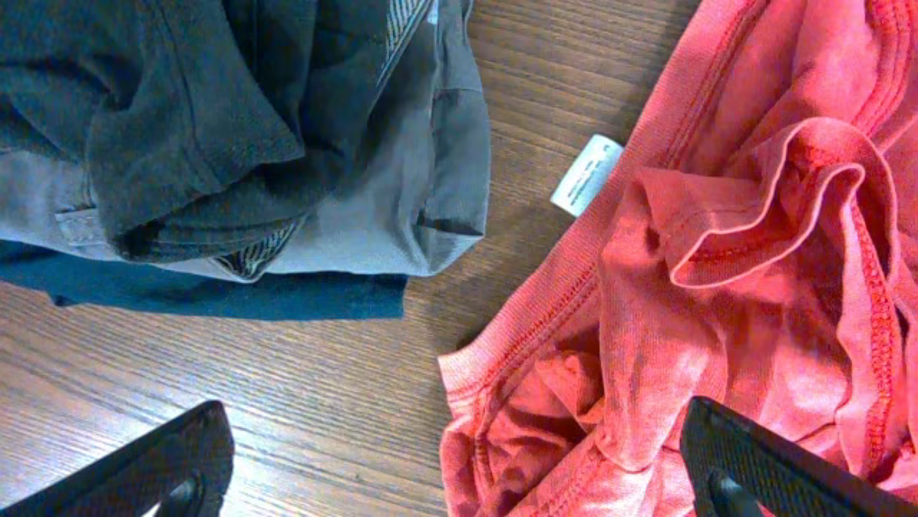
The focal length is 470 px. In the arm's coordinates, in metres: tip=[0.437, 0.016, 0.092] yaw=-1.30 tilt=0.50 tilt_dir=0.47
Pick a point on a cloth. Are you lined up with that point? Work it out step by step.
Cloth: pixel (722, 289)
Going straight down, the gripper lands at: (480, 355)
Offset right in the image: about 0.080 m
Offset up in the image: about 0.028 m
Image right, in the arm's axes = (cos(yaw), sin(yaw)) = (cos(-1.30), sin(-1.30)) = (0.267, -0.964)
Image up, in the arm's axes = (-sin(yaw), cos(yaw)) = (0.964, 0.267)
Move = offset right * image right + offset up * image up = 0.080 * (0.267, -0.964) + 0.028 * (0.964, 0.267) = (0.048, -0.070) m
Goal = tip + move = (0.437, 0.016) + (0.048, -0.070) = (0.485, -0.054) m
Distance to move = sqrt(0.048^2 + (-0.070)^2) = 0.085 m
Lined up (within 0.02 m)? 0.085 >= 0.02, so no
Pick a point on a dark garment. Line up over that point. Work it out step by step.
Dark garment: pixel (112, 285)
Going straight down, the gripper lands at: (480, 355)
Offset right in the image: about -0.148 m
Offset up in the image: about 0.024 m
Image right, in the arm's axes = (cos(yaw), sin(yaw)) = (cos(-1.30), sin(-1.30)) = (0.267, -0.964)
Image up, in the arm's axes = (-sin(yaw), cos(yaw)) = (0.964, 0.267)
Move = offset right * image right + offset up * image up = -0.148 * (0.267, -0.964) + 0.024 * (0.964, 0.267) = (-0.016, 0.149) m
Goal = tip + move = (0.437, 0.016) + (-0.016, 0.149) = (0.421, 0.165) m
Distance to move = sqrt((-0.016)^2 + 0.149^2) = 0.150 m
Lined up before moving (within 0.02 m)? 0.150 >= 0.02, so no
